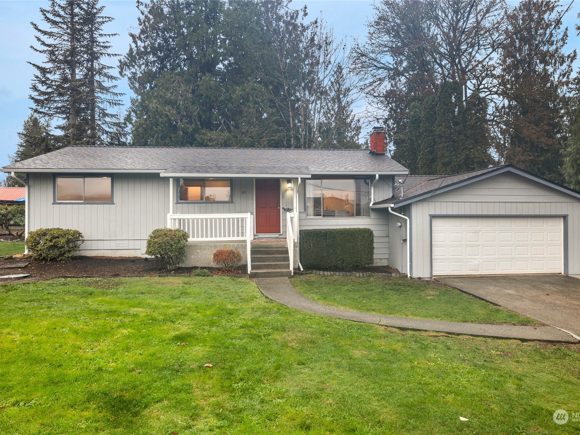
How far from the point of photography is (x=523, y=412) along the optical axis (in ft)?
10.0

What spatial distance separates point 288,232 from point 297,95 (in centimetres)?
1704

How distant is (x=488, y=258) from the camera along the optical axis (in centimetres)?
993

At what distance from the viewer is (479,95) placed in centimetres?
2303

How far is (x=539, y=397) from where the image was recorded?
331 centimetres

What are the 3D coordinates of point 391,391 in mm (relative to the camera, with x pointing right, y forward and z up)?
(1012, 3398, -1731)

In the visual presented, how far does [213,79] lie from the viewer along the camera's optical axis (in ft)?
80.4

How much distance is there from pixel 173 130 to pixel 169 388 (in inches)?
884

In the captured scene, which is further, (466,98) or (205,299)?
(466,98)

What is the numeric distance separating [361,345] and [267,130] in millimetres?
20896

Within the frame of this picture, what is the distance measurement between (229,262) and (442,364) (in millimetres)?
6804

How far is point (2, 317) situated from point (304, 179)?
888 cm

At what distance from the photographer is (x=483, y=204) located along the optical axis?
985 centimetres

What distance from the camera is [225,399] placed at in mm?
3222

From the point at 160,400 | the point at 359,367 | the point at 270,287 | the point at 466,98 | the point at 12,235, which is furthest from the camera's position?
the point at 466,98

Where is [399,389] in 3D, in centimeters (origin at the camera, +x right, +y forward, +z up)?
(110, 343, -173)

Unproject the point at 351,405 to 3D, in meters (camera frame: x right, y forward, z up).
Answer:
(0.57, 3.14, -1.72)

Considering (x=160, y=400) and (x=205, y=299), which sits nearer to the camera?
(x=160, y=400)

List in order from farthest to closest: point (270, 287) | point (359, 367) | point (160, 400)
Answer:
point (270, 287) → point (359, 367) → point (160, 400)

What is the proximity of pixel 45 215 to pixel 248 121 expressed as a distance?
14.6 metres

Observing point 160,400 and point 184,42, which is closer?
point 160,400

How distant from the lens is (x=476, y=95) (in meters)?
22.6

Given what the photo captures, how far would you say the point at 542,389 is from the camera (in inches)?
137
